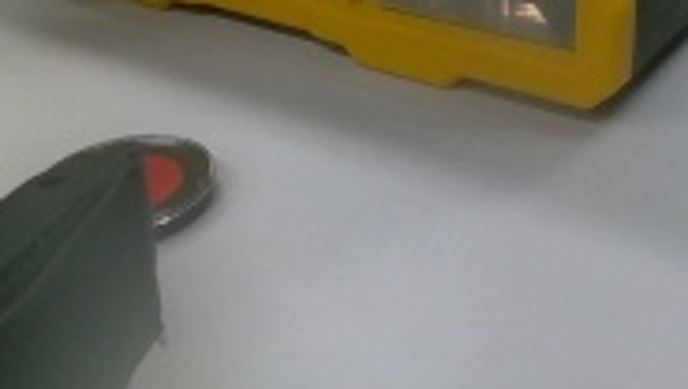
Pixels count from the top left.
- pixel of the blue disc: blue disc not visible
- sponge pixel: not visible
- can see the disc: yes
